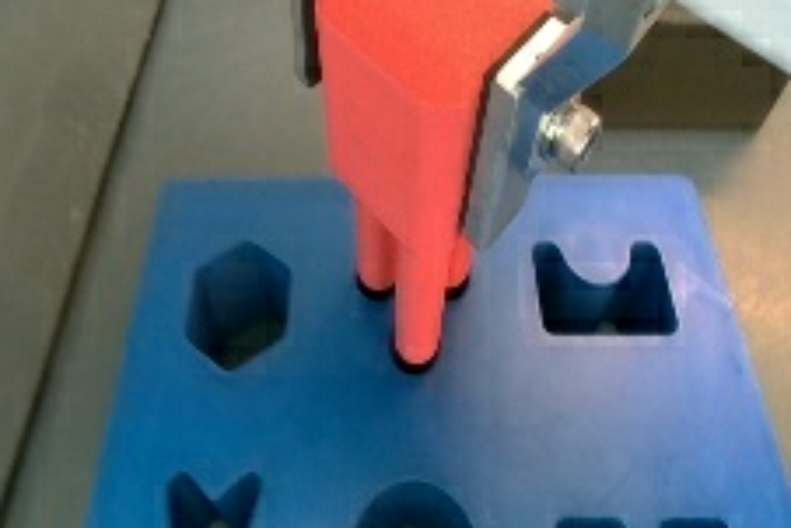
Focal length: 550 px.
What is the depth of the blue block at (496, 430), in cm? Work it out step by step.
Real span ≈ 22.6 cm
Endpoints: (110, 430), (768, 430)
Apparent span = 768 - 110 = 658 px
Depth = focal length · real span / apparent span = 550 · 22.6 / 658 = 18.9 cm
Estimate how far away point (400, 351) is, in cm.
18.8
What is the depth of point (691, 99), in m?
0.294
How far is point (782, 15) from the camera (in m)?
0.061
